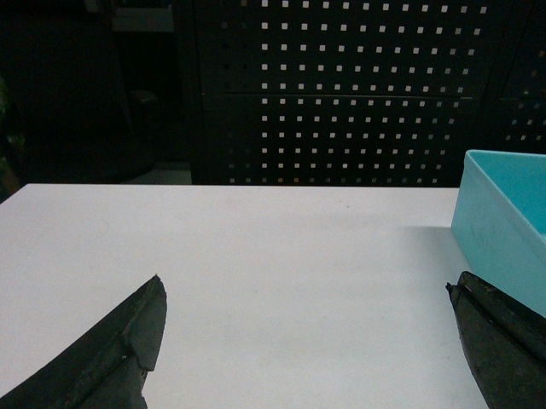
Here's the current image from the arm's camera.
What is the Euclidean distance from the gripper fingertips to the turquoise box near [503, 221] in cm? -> about 29.4 cm
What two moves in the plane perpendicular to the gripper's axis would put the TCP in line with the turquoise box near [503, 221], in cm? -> right by 19.8 cm, down by 9.9 cm
